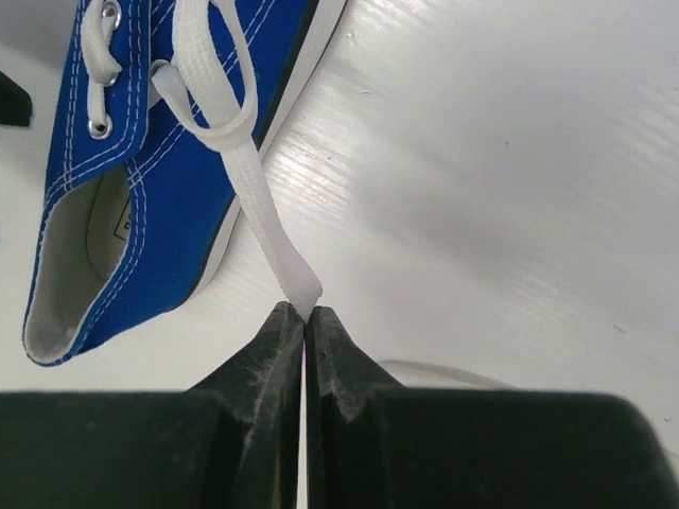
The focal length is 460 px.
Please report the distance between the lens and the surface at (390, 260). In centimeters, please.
22.2 cm

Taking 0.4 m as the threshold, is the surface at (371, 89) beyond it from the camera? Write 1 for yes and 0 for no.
0

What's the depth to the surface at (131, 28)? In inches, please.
5.4 in

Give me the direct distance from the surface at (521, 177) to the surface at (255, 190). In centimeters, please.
12.5 cm

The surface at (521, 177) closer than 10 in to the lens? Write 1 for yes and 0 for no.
1

